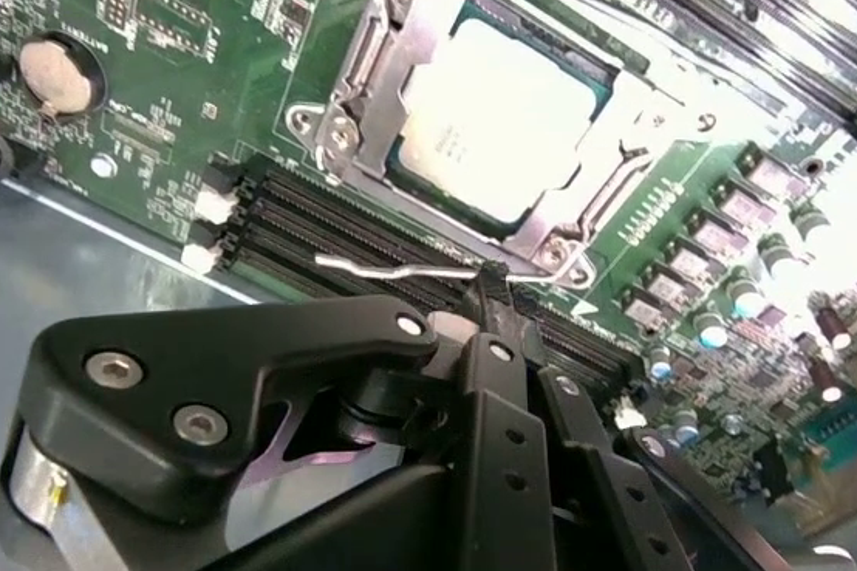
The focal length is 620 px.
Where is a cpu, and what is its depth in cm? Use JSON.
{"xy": [489, 113], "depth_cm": 15.7}
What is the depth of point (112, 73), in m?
0.173
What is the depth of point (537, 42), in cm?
14.7
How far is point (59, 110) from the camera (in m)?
0.176
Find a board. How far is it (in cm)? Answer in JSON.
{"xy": [155, 76], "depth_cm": 17.2}
